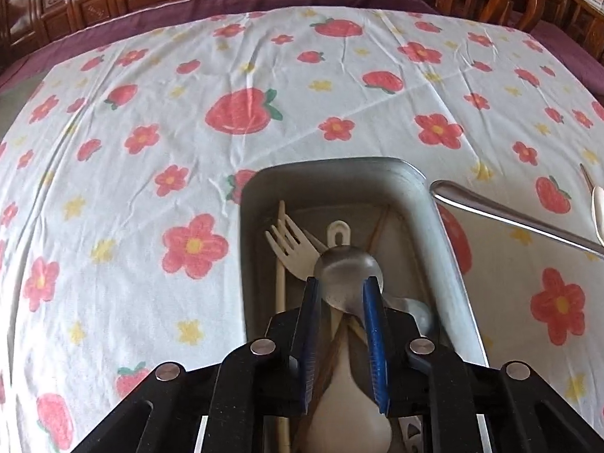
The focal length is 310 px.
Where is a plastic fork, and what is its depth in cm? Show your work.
Pixel: (290, 244)
Opposite edges: (274, 225), (313, 273)
Size in the image = √((313 - 274)² + (273 - 225)²) = 62 px
True size ≈ 4.1 cm
Depth = focal length · true size / size in the image = 310 · 4.1 / 62 = 20.5 cm
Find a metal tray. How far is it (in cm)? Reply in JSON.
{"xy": [347, 189], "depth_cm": 23.1}
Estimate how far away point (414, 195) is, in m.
0.218
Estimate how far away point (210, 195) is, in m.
0.247
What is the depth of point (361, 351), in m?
0.183
